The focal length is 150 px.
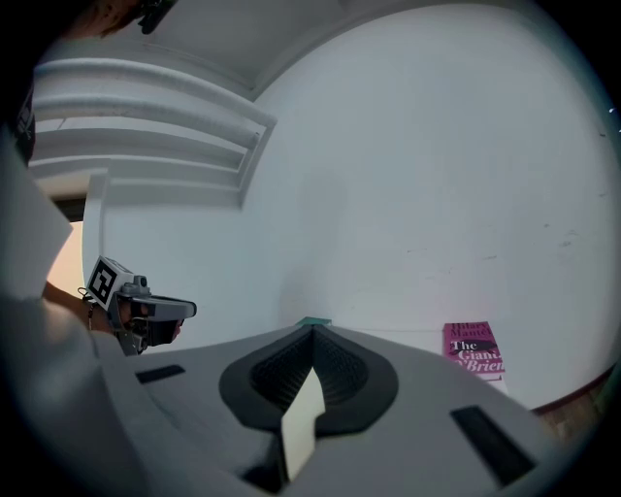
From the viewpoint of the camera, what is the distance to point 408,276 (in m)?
0.473

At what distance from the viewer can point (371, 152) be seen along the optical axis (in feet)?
1.628

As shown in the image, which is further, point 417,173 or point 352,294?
point 352,294

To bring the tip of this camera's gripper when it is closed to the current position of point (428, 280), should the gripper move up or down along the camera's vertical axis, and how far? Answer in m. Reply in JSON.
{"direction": "down", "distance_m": 0.056}

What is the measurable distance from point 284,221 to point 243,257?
48.6cm

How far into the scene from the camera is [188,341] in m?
0.639

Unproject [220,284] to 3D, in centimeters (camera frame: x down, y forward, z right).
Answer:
(24.3, 88.2, -61.6)

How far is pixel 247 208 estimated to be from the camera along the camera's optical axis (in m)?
1.025

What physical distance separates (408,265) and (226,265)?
41.46 inches

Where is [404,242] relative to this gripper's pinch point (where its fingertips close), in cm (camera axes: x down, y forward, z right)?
(-7.7, 36.6, 33.4)

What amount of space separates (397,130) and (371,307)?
2.333 ft

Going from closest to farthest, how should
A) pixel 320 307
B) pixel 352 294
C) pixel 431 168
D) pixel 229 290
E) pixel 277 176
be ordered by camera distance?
1. pixel 431 168
2. pixel 352 294
3. pixel 320 307
4. pixel 277 176
5. pixel 229 290

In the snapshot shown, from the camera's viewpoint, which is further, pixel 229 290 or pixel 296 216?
pixel 229 290

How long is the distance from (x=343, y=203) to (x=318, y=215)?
5.31 inches

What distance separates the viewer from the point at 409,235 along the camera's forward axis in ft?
1.503

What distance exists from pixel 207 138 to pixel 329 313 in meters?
1.379

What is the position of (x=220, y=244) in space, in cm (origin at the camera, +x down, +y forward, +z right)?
(-3.3, 93.0, -63.9)

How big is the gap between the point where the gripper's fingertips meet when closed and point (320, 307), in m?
0.661

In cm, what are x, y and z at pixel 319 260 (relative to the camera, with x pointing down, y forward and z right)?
(5.7, 69.5, 3.6)

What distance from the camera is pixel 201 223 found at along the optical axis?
842 millimetres

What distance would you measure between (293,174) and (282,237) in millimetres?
354

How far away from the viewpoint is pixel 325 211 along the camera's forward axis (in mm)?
648

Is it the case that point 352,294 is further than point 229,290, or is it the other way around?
point 229,290

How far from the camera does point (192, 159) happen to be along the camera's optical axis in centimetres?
80.2

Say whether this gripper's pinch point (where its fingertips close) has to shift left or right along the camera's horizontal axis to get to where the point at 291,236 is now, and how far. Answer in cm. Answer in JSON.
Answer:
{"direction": "left", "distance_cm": 10.5}

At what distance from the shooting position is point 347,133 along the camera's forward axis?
1.754 ft

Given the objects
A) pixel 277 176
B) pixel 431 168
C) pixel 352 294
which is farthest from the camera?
pixel 277 176
